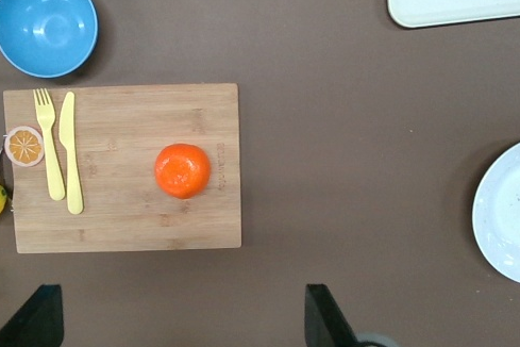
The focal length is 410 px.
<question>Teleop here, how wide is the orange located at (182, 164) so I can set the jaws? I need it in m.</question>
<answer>0.070 m</answer>
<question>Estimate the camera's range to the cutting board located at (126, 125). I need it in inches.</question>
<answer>22.8 in</answer>
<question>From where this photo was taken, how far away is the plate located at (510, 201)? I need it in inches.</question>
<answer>23.6 in</answer>
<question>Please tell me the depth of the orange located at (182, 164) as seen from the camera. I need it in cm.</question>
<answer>52.3 cm</answer>
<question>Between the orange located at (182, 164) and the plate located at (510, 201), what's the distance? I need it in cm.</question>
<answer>48.7 cm</answer>
